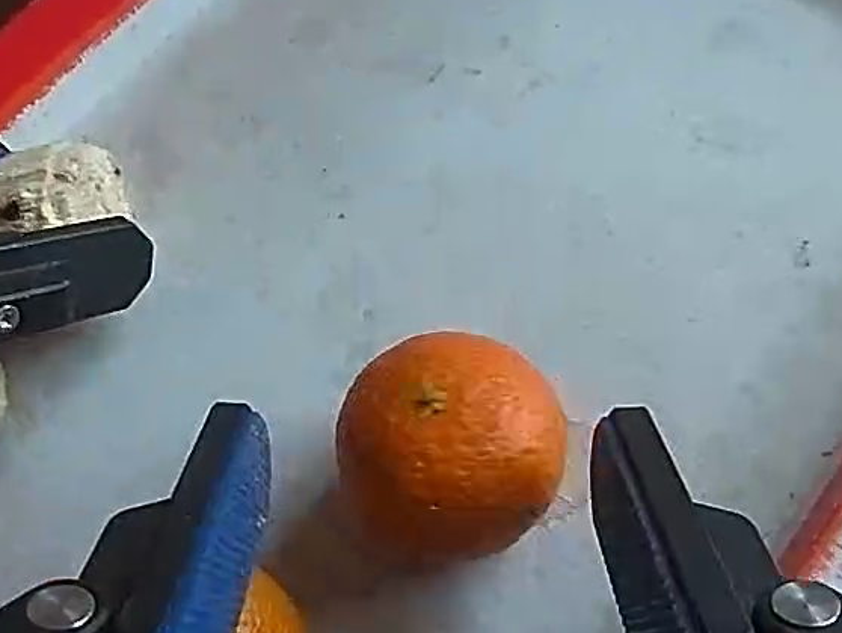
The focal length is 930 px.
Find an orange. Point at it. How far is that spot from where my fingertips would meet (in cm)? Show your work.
Where the fingertips would meet: at (428, 445), depth ≈ 12.9 cm
Orange: at (453, 434), depth ≈ 13.1 cm
Forward = object depth - fingertip depth = 13.1 - 12.9 = 0.2 cm
Right of the fingertips ≈ 0.4 cm
Down from the fingertips ≈ -0.1 cm
Straight-line distance = √(forward² + right² + down²) = √(0.2² + 0.4² + (-0.1)²) = 0.5 cm
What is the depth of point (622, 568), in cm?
9.8
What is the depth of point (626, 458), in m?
0.107
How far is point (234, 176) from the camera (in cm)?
20.8
